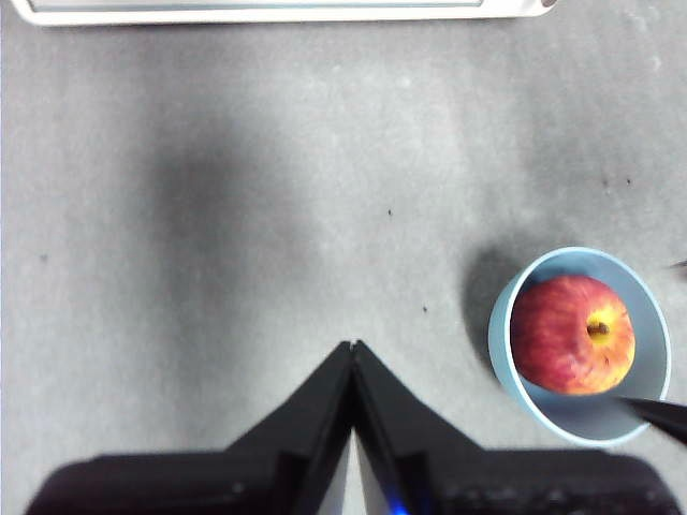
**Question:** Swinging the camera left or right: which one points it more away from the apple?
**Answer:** Left.

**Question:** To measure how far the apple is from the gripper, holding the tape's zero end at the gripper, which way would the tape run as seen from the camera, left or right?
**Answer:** Right.

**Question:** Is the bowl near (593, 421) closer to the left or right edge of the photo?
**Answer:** Right.

